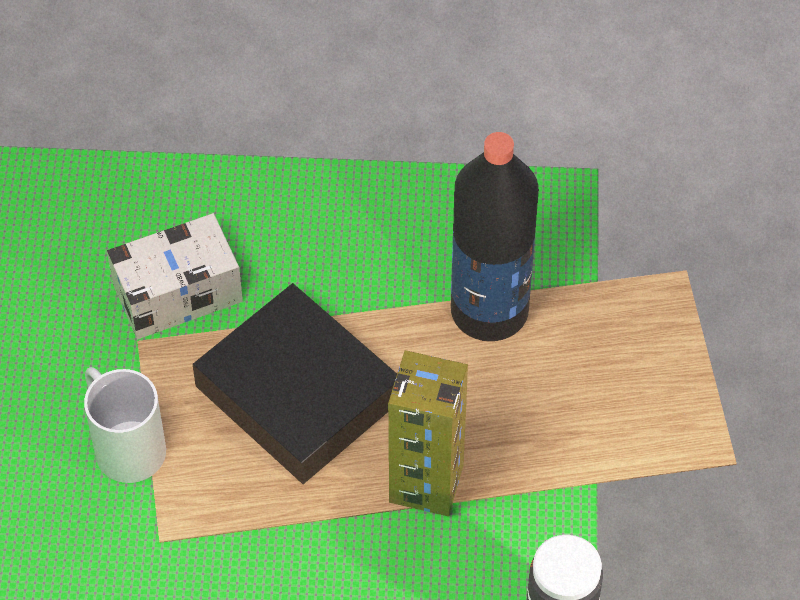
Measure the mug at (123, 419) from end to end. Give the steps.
Physical size: about 12.7 cm
Edge pixels: (115, 370), (134, 481)
Size in pixels = sqrt((134 - 115)^2 + (481 - 370)^2) = 113 px
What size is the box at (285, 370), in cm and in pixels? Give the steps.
Physical size: about 17.9 cm
Edge pixels: (238, 327), (358, 436)
Size in pixels = sqrt((358 - 238)^2 + (436 - 327)^2) = 162 px
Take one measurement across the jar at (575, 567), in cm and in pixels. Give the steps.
Physical size: about 7.0 cm
Edge pixels: (530, 567), (601, 567)
Size in pixels = 601 - 530 = 71 px
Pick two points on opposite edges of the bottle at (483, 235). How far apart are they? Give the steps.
Physical size: about 8.6 cm
Edge pixels: (453, 235), (534, 237)
Size in pixels = sqrt((534 - 453)^2 + (237 - 235)^2) = 81 px
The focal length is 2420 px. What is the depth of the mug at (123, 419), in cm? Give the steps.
Depth = focal length * physical size / size in pixels = 2420 * 12.7 / 113 = 272.0 cm
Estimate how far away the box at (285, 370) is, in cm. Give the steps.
Depth = focal length * physical size / size in pixels = 2420 * 17.9 / 162 = 267.4 cm
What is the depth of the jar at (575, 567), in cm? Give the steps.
Depth = focal length * physical size / size in pixels = 2420 * 7.0 / 71 = 238.6 cm
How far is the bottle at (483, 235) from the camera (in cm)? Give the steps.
Depth = focal length * physical size / size in pixels = 2420 * 8.6 / 81 = 256.9 cm
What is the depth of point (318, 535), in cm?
256.5
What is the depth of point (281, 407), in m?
2.590
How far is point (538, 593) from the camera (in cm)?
238.8
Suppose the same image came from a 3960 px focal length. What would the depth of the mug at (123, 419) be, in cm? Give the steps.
Depth = focal length * physical size / size in pixels = 3960 * 12.7 / 113 = 445.1 cm
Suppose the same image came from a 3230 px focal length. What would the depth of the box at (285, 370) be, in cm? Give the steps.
Depth = focal length * physical size / size in pixels = 3230 * 17.9 / 162 = 356.9 cm
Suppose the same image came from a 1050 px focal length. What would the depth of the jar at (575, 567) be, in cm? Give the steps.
Depth = focal length * physical size / size in pixels = 1050 * 7.0 / 71 = 103.5 cm
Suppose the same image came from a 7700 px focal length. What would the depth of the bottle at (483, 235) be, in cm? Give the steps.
Depth = focal length * physical size / size in pixels = 7700 * 8.6 / 81 = 817.5 cm
